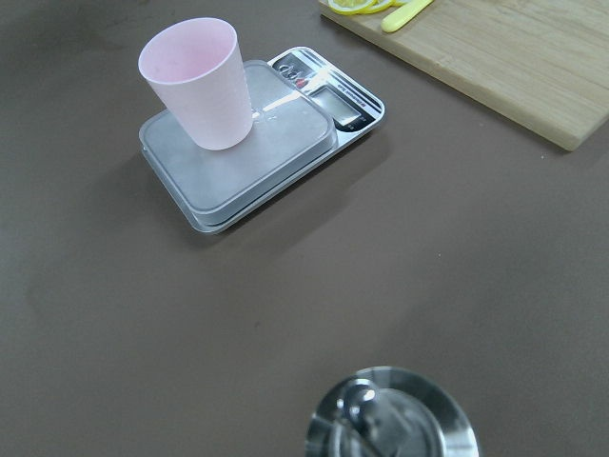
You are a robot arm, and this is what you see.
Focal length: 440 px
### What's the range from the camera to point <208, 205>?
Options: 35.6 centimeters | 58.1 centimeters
35.6 centimeters

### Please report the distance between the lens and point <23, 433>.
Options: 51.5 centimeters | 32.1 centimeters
32.1 centimeters

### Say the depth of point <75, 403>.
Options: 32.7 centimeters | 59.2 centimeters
32.7 centimeters

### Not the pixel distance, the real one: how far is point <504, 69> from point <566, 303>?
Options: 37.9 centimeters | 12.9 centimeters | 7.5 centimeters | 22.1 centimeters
22.1 centimeters

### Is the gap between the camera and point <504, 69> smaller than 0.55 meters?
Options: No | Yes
Yes

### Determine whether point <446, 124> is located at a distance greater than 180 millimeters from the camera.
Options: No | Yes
Yes

